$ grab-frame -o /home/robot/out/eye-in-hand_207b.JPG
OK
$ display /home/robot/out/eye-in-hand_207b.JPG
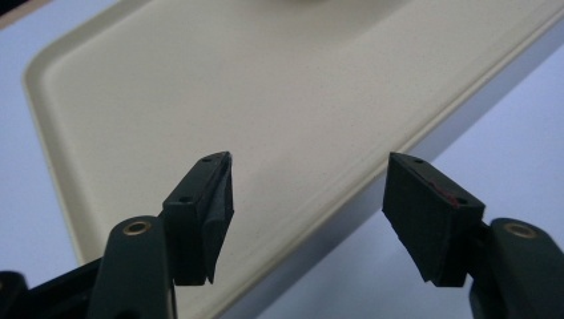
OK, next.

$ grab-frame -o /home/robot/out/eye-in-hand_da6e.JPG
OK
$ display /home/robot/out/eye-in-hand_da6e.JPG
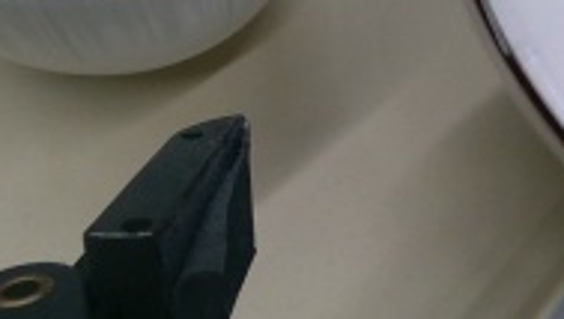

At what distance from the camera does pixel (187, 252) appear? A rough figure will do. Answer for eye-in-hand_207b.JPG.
7 cm
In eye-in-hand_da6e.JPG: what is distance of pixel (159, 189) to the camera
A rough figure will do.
8 cm
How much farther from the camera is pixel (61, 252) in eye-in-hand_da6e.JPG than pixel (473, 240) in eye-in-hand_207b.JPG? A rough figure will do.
16 cm
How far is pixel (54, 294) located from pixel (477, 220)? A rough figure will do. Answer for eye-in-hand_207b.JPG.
10 cm
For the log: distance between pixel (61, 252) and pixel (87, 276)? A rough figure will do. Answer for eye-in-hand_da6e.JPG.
17 cm
